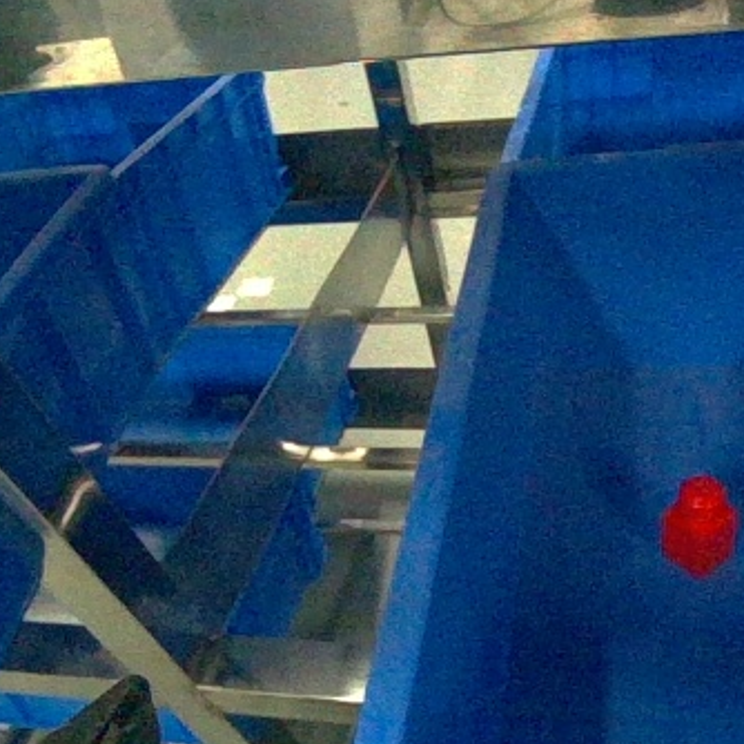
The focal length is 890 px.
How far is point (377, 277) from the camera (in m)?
0.926
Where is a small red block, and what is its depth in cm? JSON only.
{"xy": [698, 524], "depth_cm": 51.4}
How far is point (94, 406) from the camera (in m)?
0.680
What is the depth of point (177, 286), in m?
0.819
